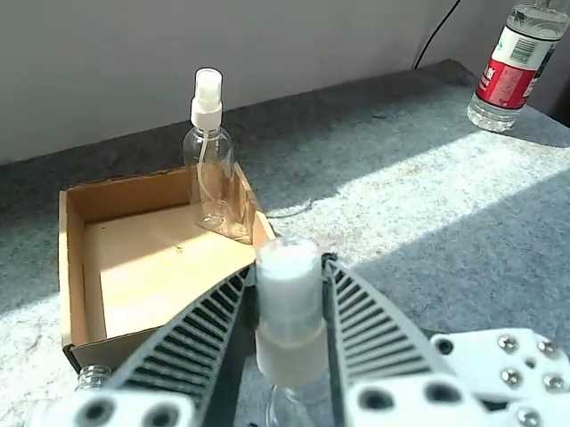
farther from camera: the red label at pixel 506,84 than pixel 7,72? Yes.
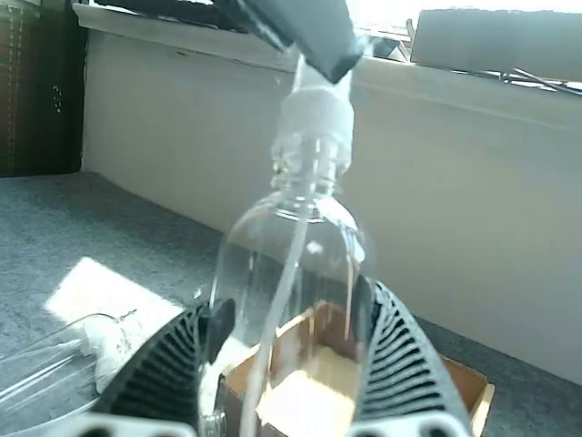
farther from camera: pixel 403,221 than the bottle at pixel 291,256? Yes.
